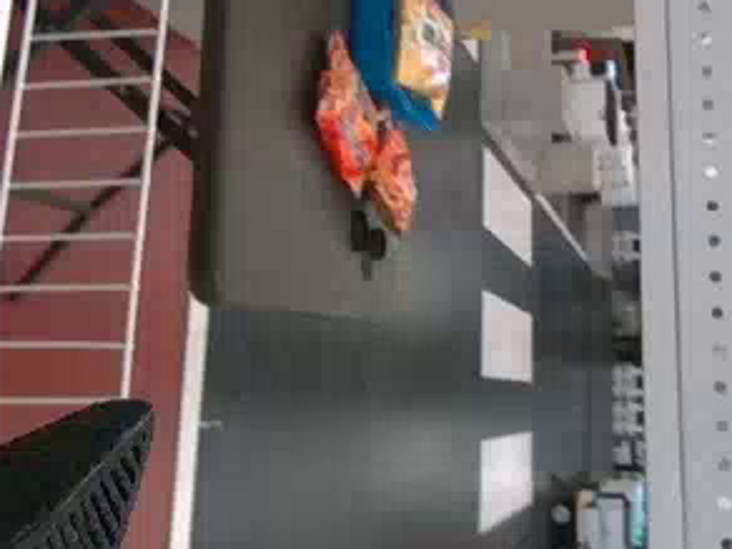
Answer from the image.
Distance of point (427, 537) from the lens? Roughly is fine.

4.9 m.

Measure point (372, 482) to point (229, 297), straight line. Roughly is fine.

3.1 m.

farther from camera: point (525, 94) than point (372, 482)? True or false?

True.

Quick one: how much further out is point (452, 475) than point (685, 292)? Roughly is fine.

4.9 m.

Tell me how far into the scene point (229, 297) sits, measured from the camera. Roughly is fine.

1.2 m.

